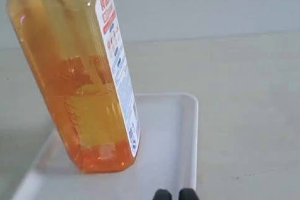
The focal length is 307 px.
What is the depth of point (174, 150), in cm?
38.3
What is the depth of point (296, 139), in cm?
38.3
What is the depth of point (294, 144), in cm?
37.5
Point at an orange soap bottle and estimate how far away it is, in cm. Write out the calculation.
Location: (82, 85)
Edge pixels: (38, 87), (127, 67)
Apparent size = sqrt((127 - 38)**2 + (87 - 67)**2) = 91 px
True size ~ 9.4 cm
Distance from the camera = focal length * true size / apparent size = 307 * 9.4 / 91 = 31.7 cm
